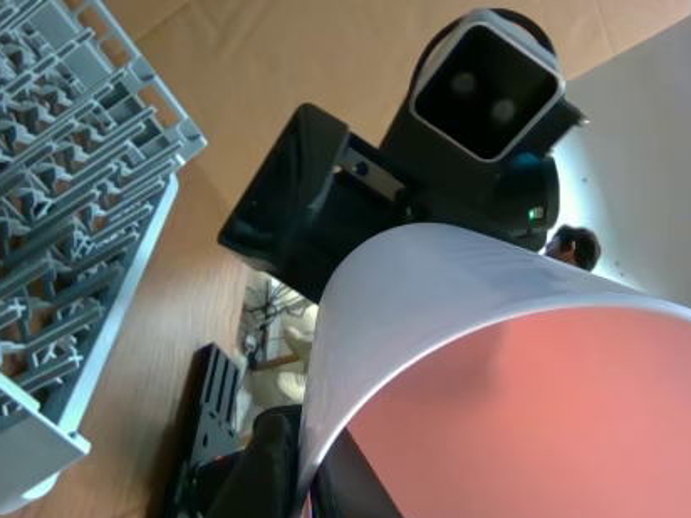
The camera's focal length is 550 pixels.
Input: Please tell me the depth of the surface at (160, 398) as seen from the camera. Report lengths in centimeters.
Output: 57.2 centimeters
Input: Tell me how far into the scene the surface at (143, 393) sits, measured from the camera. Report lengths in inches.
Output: 21.7 inches
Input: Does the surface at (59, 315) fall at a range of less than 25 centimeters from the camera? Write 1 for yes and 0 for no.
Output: 0
